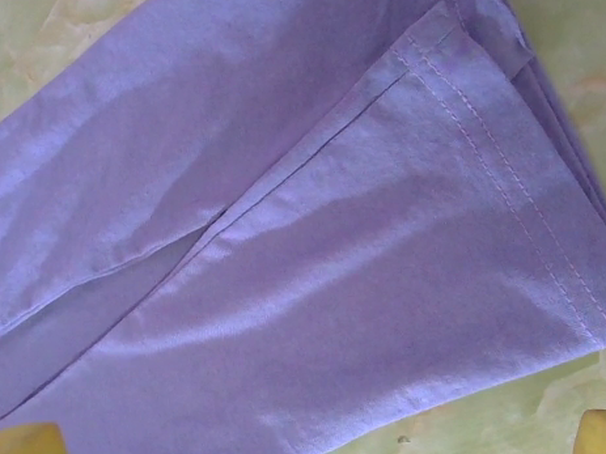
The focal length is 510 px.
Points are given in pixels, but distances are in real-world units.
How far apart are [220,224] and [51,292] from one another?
4.13 inches

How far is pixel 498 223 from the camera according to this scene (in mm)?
173

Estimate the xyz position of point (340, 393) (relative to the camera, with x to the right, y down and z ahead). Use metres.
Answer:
(0.015, 0.064, 0.194)

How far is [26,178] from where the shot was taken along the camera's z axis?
272 mm

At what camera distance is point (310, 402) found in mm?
199

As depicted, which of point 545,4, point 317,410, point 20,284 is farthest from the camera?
point 20,284

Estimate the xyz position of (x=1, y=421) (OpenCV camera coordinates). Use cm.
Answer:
(-16.5, 10.7, 27.5)

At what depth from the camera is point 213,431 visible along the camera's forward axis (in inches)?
8.57

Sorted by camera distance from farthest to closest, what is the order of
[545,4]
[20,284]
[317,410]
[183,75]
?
[20,284] > [183,75] > [317,410] > [545,4]

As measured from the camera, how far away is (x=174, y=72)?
9.25 inches

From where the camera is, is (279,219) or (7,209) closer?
(279,219)

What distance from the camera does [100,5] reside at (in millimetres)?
257

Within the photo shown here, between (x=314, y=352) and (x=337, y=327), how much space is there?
0.046ft

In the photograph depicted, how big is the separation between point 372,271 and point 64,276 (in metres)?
0.16

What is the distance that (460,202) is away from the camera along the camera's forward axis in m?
0.18

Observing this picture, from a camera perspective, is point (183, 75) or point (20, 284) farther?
point (20, 284)

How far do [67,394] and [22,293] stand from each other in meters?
0.06

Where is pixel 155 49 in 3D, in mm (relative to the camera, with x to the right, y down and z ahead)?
(-69, -83, 240)

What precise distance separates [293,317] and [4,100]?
0.21m

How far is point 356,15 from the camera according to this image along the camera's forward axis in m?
0.20

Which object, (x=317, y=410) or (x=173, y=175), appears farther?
(x=173, y=175)

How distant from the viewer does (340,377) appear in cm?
19.4

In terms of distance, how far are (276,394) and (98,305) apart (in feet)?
0.34
